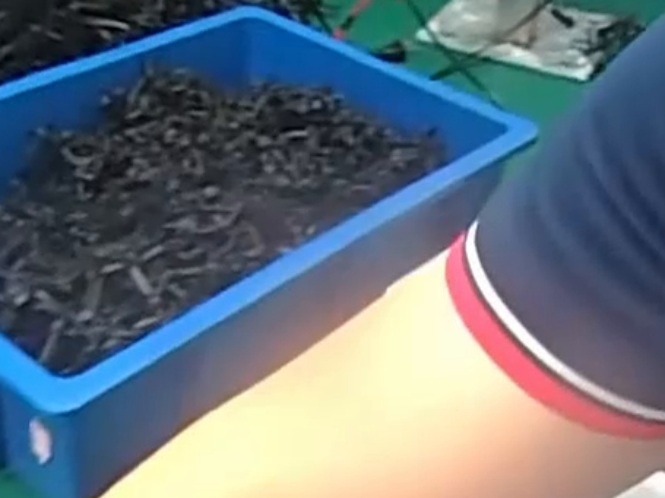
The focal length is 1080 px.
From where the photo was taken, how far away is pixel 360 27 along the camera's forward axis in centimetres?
115.8

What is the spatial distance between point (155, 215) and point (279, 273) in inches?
3.88

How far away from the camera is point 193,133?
778 mm

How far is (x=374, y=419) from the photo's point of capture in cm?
32.0

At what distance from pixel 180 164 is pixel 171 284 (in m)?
0.127

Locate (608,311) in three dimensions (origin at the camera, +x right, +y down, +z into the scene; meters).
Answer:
(0.064, 0.014, 0.251)

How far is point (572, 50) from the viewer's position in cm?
122.5

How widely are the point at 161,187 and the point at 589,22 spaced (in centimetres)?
74.1

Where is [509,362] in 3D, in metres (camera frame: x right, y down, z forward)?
(0.044, 0.029, 0.273)

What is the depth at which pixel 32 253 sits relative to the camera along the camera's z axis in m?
0.668

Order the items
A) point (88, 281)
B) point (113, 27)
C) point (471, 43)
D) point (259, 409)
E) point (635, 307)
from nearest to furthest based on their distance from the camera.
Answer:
point (635, 307) < point (259, 409) < point (88, 281) < point (113, 27) < point (471, 43)

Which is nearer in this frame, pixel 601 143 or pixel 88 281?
pixel 601 143

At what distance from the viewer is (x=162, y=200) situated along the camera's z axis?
2.293ft

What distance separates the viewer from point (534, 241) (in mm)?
264

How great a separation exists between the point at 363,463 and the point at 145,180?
0.444m

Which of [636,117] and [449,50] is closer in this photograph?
[636,117]

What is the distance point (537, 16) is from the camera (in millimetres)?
1210

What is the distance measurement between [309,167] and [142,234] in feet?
0.481

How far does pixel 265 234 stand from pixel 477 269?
41.0cm

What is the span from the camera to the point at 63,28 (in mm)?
1009

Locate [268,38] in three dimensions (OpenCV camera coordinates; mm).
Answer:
(-55, -180, 917)

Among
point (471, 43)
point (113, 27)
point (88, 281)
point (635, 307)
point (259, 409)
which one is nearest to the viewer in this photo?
point (635, 307)

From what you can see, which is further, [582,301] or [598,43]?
[598,43]
